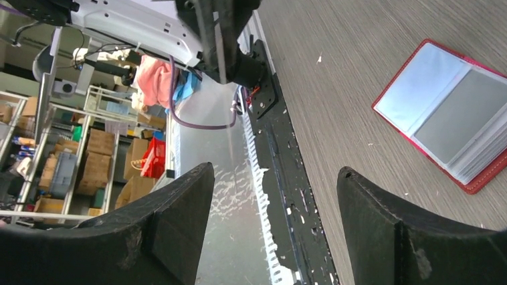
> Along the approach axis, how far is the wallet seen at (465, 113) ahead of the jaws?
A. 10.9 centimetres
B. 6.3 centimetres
A
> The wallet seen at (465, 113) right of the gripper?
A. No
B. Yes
B
